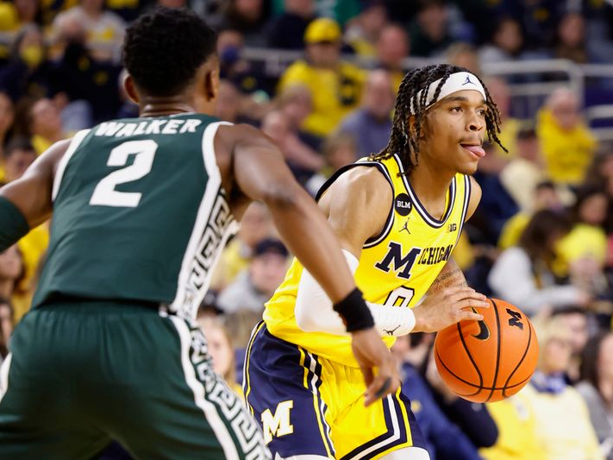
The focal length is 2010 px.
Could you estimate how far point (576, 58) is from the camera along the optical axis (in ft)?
82.6

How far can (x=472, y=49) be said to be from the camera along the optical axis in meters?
22.0

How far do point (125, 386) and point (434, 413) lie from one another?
674 cm

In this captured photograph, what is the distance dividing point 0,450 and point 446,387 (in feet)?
23.4

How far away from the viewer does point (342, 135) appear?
18207mm

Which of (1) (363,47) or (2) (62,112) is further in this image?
(1) (363,47)

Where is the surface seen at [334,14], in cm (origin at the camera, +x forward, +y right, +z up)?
(2519, 36, 270)

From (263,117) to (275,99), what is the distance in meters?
1.07

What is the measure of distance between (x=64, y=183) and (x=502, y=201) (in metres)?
14.6

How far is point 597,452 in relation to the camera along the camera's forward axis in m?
13.7

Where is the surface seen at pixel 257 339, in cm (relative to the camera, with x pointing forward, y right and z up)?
(815, -20, -44)

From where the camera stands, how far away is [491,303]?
8.28 metres

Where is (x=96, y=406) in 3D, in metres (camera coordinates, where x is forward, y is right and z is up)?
(5.29, -0.55, -0.47)

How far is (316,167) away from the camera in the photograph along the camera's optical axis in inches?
742

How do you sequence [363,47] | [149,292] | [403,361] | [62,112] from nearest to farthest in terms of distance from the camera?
[149,292] < [403,361] < [62,112] < [363,47]

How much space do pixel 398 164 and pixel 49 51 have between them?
10972mm

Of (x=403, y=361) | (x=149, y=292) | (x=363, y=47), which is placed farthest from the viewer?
(x=363, y=47)

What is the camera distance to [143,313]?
17.8 feet

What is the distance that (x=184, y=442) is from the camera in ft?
17.5

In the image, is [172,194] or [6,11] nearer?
[172,194]

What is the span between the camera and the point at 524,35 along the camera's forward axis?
2668cm

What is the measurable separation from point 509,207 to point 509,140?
86.8 inches

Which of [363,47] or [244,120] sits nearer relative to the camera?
[244,120]
